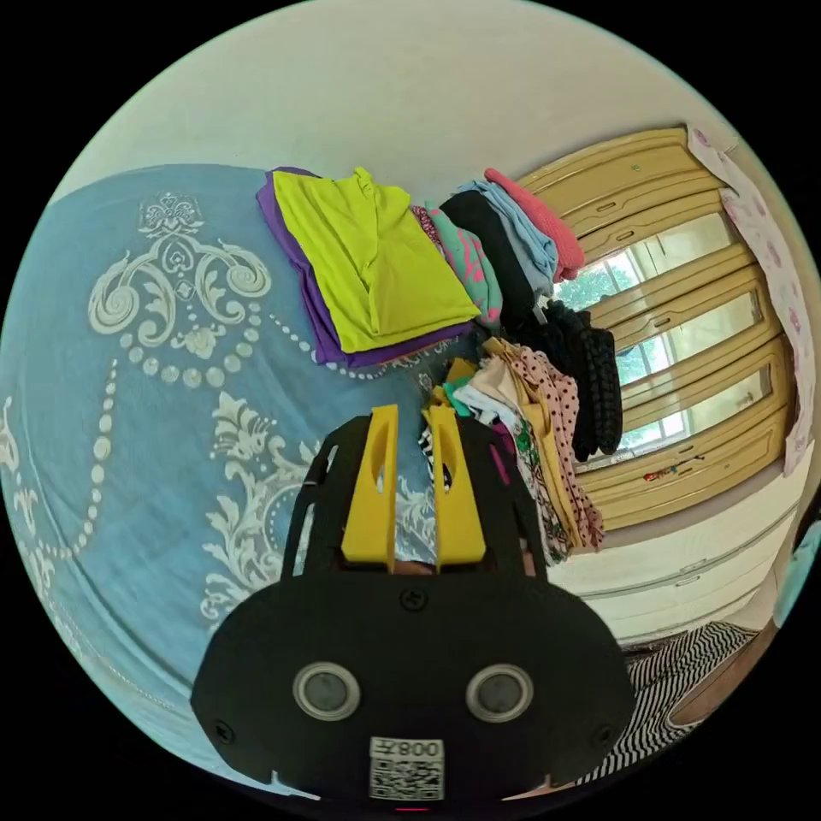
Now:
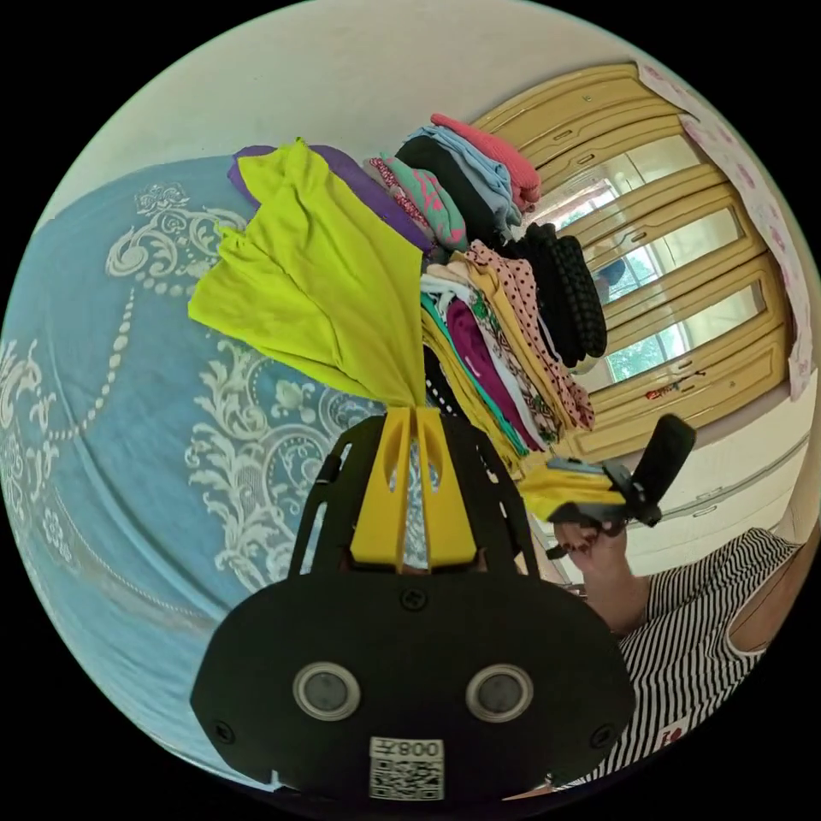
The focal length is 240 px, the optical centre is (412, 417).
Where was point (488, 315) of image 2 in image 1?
[530, 448]
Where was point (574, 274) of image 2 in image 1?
[603, 372]
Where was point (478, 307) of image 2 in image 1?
[522, 439]
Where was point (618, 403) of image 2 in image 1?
[616, 482]
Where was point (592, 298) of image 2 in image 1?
[615, 397]
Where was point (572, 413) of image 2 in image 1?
[585, 537]
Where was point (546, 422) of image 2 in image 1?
[560, 545]
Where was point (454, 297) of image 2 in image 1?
[496, 418]
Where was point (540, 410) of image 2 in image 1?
[557, 535]
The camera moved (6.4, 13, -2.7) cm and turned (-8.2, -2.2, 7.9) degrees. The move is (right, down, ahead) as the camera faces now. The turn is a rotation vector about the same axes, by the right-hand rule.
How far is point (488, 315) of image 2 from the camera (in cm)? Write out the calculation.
In image 1: (530, 448)
Lens distortion: too large to triangulate
Estimated depth ≈ 33.7 cm
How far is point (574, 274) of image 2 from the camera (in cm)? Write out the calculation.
In image 1: (603, 372)
Lens distortion: too large to triangulate
Estimated depth ≈ 50.2 cm
